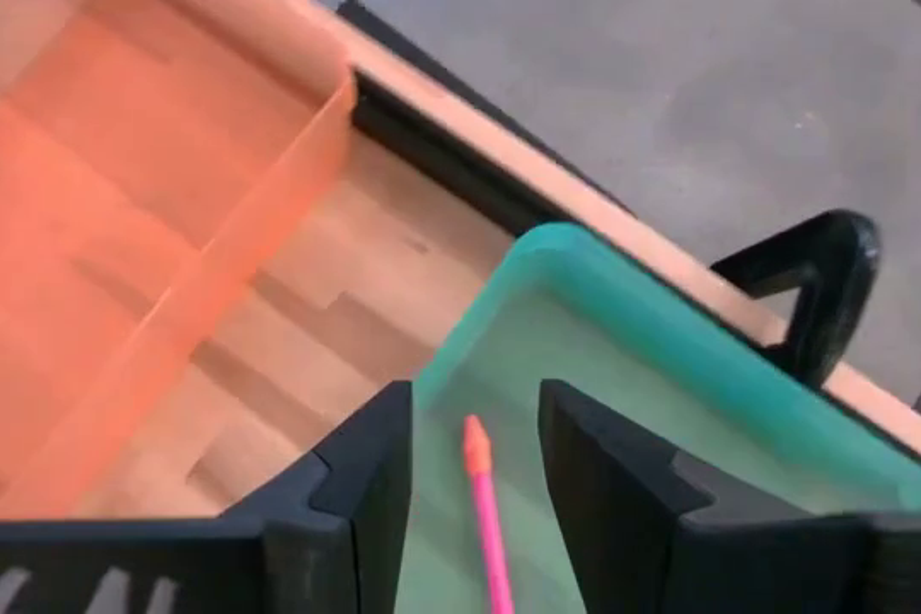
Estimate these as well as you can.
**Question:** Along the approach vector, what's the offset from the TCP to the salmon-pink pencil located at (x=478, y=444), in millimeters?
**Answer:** Estimated 115 millimeters.

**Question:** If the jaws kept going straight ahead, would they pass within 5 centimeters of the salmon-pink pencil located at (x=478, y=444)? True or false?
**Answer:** False.

